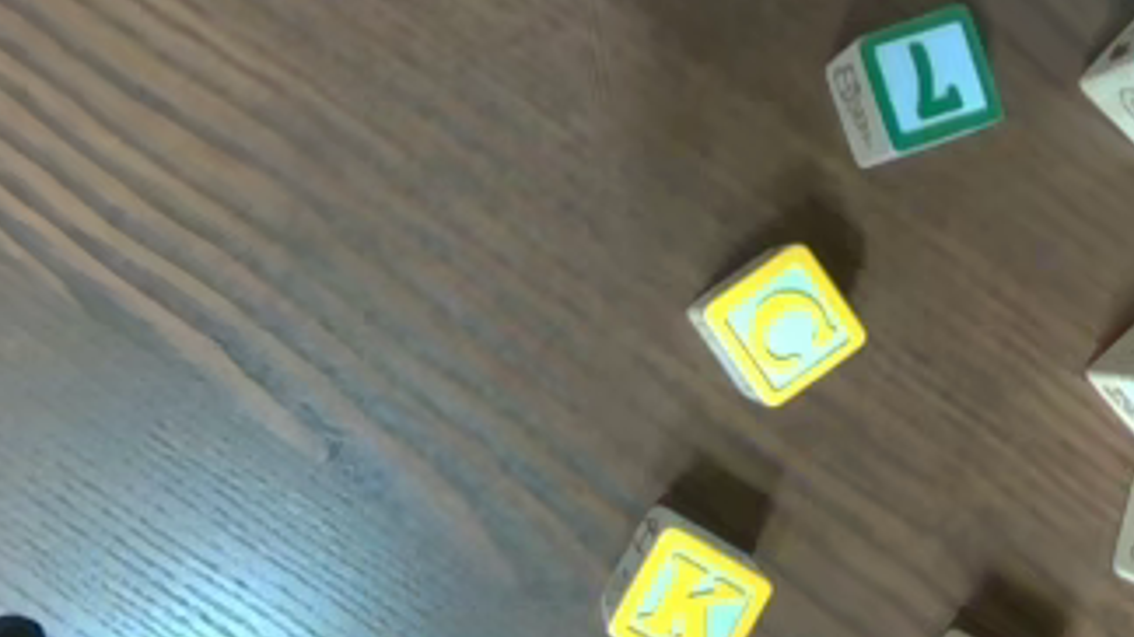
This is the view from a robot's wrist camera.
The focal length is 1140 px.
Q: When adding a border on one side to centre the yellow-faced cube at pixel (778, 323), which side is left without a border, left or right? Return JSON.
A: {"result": "left"}
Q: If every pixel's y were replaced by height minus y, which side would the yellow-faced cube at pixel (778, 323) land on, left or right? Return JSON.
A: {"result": "right"}
